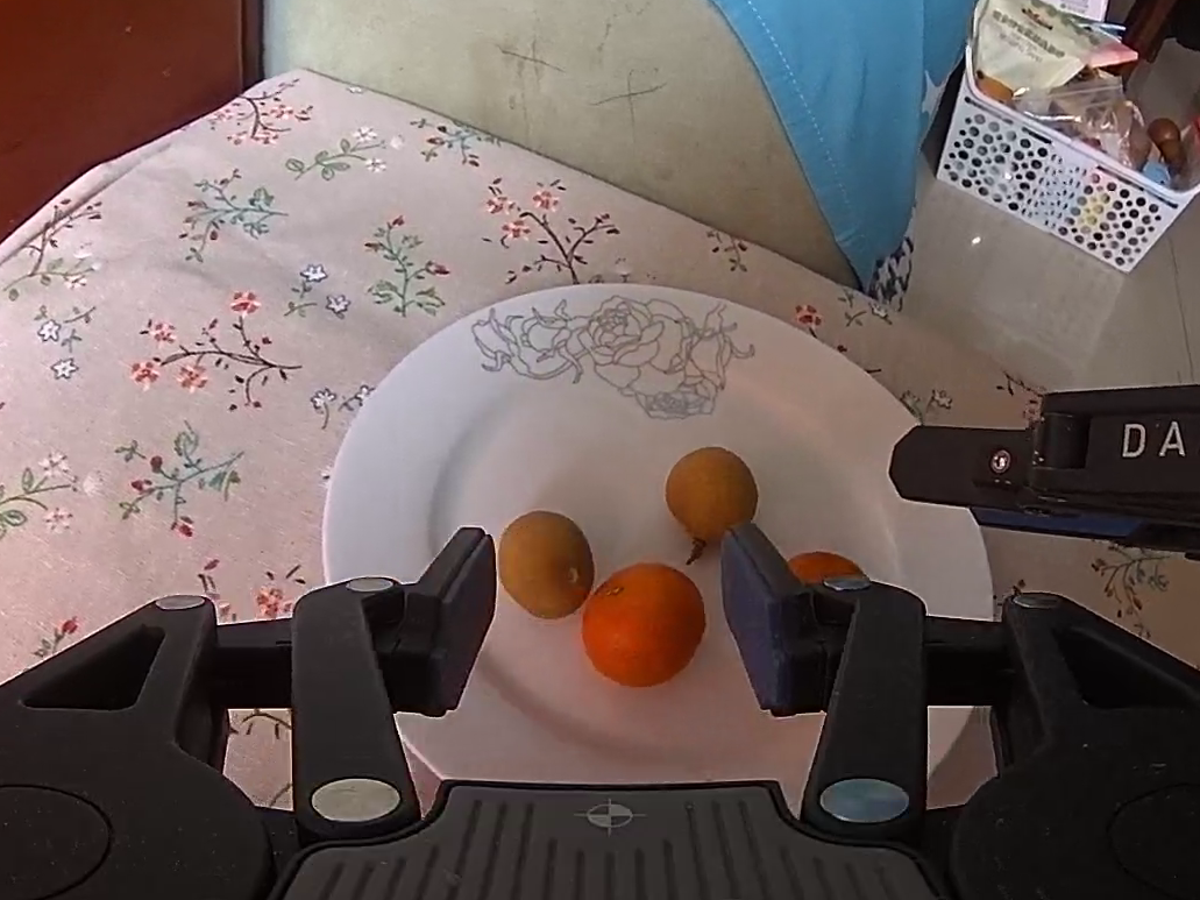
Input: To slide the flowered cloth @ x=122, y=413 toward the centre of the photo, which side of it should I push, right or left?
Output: Left.
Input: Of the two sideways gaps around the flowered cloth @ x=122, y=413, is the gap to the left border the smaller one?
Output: Yes.
